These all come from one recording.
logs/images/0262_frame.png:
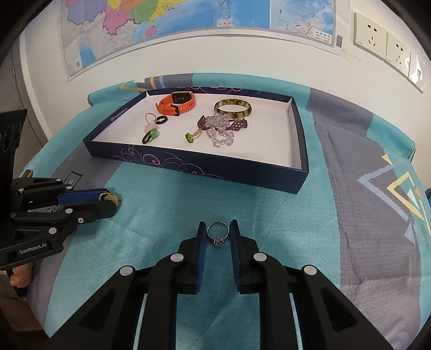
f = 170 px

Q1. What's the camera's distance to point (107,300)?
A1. 4.6 cm

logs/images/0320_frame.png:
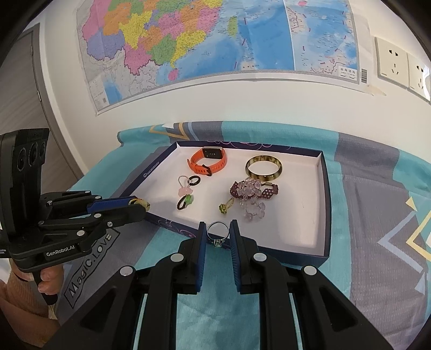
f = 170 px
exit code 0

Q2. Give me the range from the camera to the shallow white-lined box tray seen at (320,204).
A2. 19.2 cm

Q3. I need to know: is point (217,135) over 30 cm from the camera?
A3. yes

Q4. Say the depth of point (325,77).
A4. 20.4 cm

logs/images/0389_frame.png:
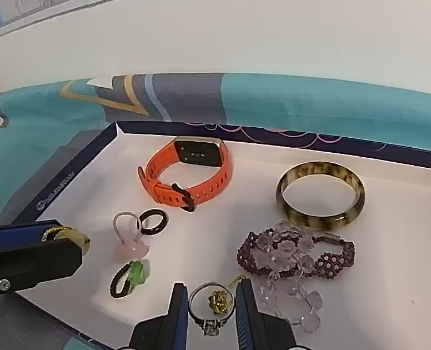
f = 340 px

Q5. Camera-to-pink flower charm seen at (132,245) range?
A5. 22.2 cm

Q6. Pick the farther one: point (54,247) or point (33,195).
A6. point (33,195)

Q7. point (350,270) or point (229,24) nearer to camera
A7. point (350,270)

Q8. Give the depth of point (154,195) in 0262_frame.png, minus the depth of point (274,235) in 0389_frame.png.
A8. -4.5 cm

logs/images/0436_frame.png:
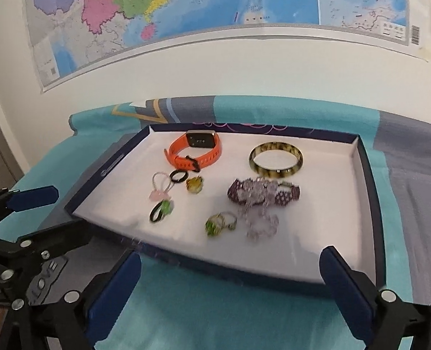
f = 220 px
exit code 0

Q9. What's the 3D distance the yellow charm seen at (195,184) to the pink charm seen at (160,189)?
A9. 4.4 cm

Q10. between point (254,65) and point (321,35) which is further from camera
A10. point (254,65)

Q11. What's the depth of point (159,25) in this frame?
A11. 30.4 cm

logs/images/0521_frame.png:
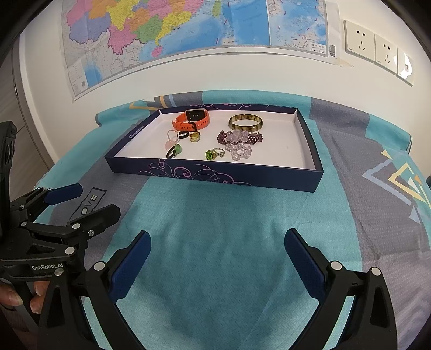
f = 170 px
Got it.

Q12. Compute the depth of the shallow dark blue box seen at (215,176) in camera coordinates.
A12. 18.3 cm

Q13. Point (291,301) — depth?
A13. 9.2 cm

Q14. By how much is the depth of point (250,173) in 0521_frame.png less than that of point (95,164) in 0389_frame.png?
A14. 12.7 cm

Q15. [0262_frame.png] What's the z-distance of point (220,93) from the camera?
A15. 26.3 cm

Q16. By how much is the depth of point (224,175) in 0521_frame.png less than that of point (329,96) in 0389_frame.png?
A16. 10.0 cm

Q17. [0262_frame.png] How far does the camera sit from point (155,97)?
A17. 29.7 cm

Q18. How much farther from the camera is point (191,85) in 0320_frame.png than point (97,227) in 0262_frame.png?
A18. 20.5 cm

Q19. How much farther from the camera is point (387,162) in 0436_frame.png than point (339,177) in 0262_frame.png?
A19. 5.4 cm

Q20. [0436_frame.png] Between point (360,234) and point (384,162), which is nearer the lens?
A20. point (360,234)

